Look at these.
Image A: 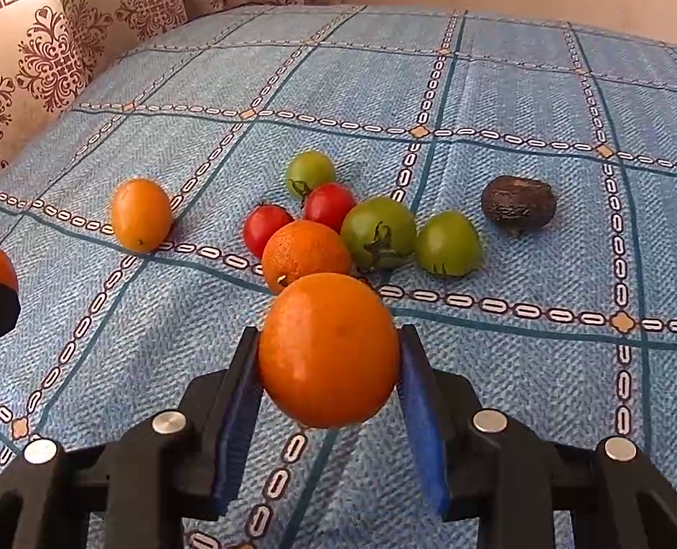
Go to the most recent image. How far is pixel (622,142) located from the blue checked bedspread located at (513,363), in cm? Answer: 18.9 cm
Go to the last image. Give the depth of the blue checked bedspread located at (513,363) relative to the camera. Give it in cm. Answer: 17.3 cm
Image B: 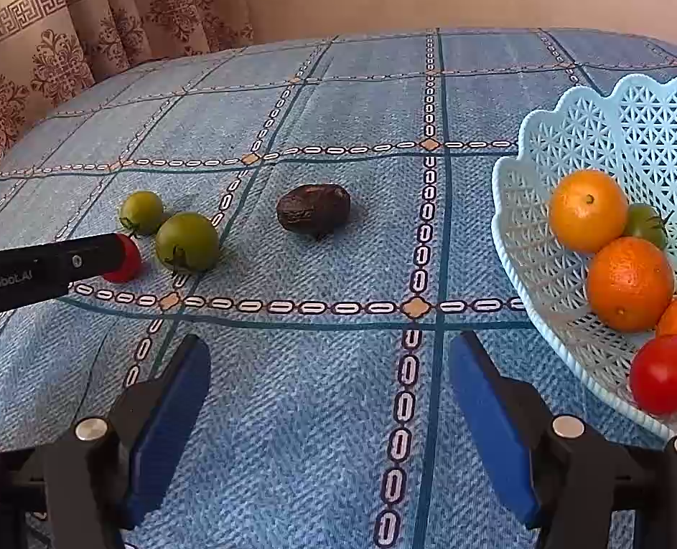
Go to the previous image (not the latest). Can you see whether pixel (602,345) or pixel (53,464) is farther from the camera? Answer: pixel (602,345)
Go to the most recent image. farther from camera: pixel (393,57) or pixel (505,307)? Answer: pixel (393,57)
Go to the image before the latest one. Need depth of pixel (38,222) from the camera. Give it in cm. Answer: 25.6 cm
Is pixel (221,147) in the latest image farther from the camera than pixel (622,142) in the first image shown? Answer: yes
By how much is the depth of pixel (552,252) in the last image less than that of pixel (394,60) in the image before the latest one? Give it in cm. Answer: 17.8 cm
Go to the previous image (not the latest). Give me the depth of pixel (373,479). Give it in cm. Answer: 14.9 cm
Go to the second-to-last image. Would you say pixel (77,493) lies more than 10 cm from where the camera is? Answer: no
